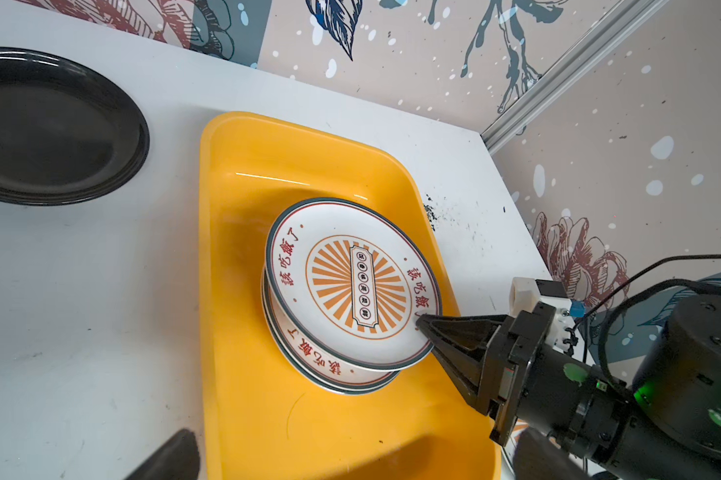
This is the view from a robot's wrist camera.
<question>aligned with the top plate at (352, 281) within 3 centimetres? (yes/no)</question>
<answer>no</answer>
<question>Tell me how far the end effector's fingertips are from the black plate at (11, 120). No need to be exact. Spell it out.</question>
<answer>thirty-seven centimetres</answer>
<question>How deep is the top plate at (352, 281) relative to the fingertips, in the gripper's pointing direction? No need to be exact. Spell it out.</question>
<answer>twenty-one centimetres</answer>
